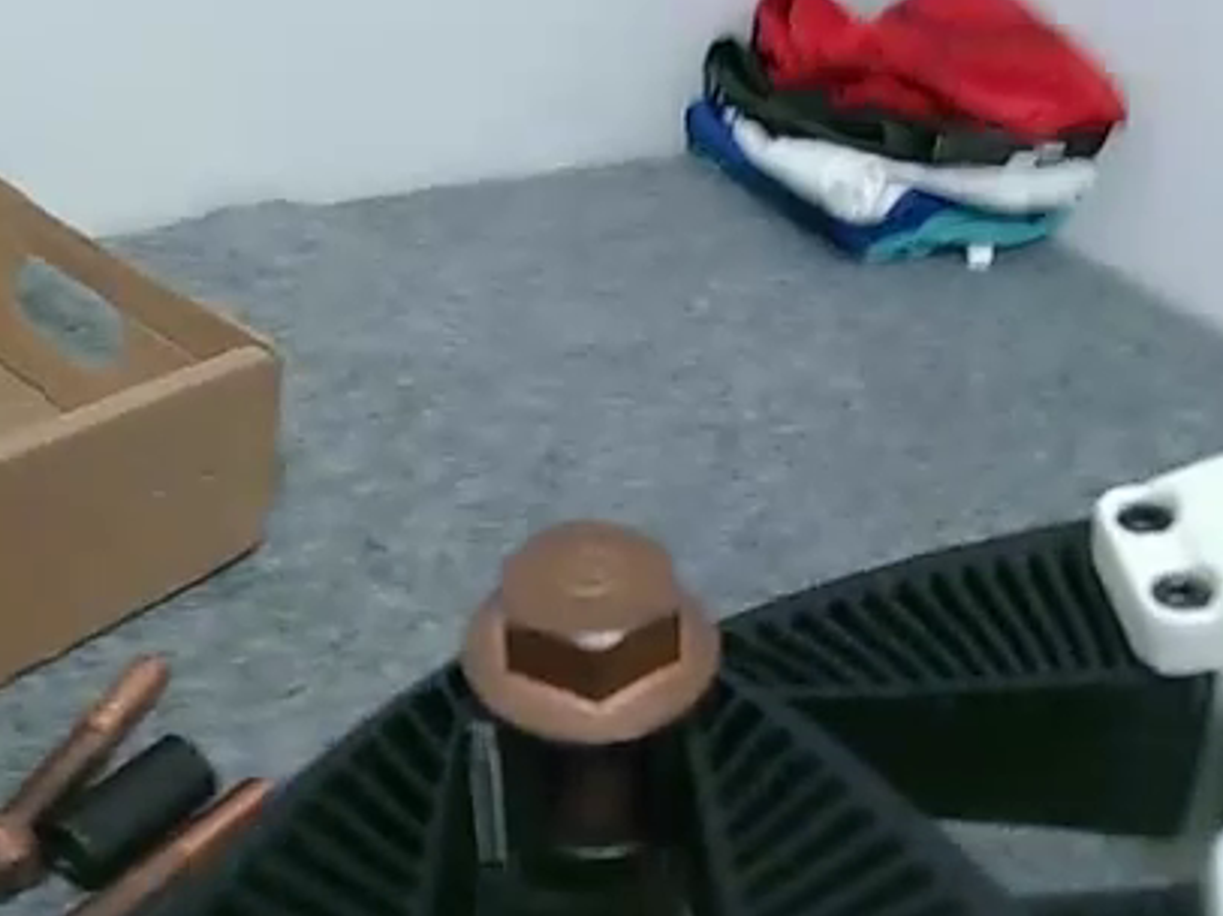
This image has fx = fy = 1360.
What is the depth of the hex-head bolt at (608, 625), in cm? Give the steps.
Actual size ≈ 1.9 cm
Opposite edges: (488, 706), (676, 581)
Apparent size = √((676 - 488)² + (706 - 581)²) = 226 px
Depth = focal length · actual size / apparent size = 1360 · 1.9 / 226 = 11.4 cm
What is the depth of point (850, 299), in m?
0.618
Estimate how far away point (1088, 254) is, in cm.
73.2
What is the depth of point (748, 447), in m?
0.495
